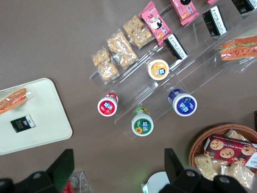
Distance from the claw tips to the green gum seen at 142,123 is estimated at 9 inches.
